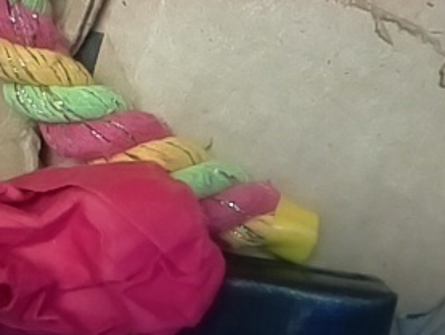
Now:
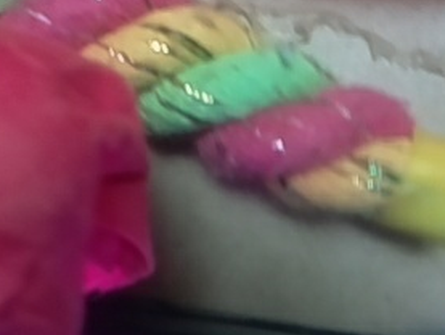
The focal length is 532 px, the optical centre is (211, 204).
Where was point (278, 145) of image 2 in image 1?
moved
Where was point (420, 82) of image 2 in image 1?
[353, 16]
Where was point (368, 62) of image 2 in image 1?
[323, 1]
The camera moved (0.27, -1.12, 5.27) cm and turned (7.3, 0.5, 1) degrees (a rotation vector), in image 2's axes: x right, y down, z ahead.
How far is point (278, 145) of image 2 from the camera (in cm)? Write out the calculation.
In image 1: it moved, so can't triangulate
Estimated depth ≈ 6.0 cm
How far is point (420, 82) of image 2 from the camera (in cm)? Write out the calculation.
In image 1: (353, 16)
Lens distortion: small
Corrected for the turn = (353, 16) rotated by (-7.3, -0.5, -1) degrees = (340, 87)
Parallax in x = 340 − 420 = -80 px
Pixels from centre = 340 − 211 = 129 px
Depth = (focal length × move right − pixels from centre × move ahead) / parallax = (532 × 0.27 − 129 × 5.27) / (-80) = (143.64 − 679.83) / (-80) = -536.19 / (-80) = 6.7 cm
